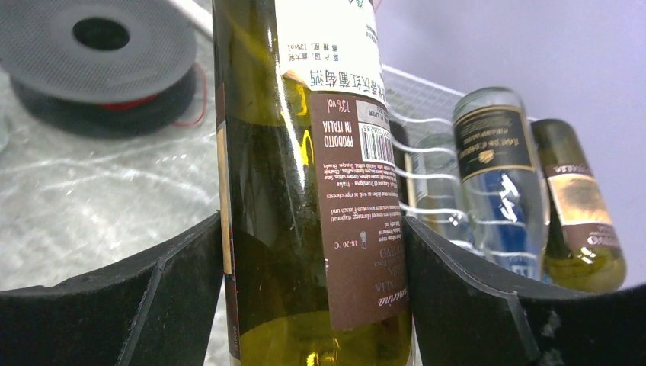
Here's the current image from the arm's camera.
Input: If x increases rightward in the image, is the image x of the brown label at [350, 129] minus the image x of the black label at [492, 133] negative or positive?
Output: Negative.
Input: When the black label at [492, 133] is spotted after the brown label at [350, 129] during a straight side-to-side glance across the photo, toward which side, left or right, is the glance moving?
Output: Right.
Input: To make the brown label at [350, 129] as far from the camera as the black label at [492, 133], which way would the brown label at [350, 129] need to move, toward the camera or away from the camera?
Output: Away from the camera.
